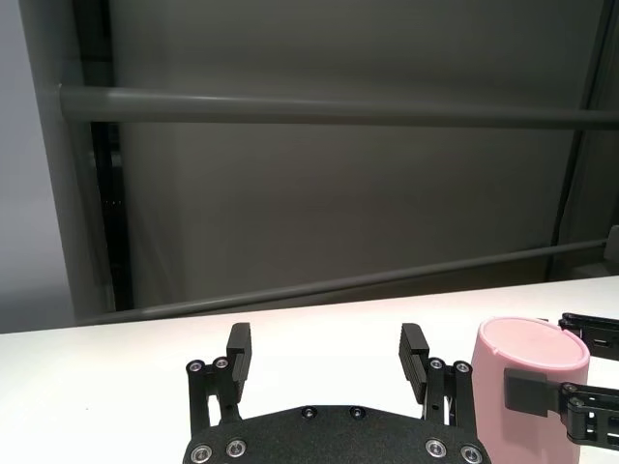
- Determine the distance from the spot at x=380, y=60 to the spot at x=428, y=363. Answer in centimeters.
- approx. 85.7 centimetres
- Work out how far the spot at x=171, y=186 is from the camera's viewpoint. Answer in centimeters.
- approx. 77.7 centimetres
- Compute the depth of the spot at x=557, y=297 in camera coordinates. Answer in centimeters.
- approx. 49.6 centimetres
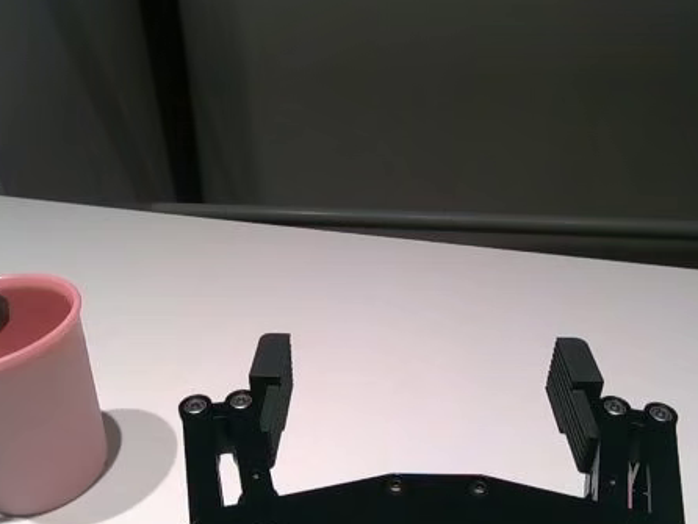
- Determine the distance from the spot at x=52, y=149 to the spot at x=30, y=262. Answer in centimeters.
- approx. 30.4 centimetres
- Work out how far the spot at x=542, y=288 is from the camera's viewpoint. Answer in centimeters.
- approx. 40.2 centimetres
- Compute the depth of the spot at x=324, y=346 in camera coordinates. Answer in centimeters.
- approx. 35.7 centimetres
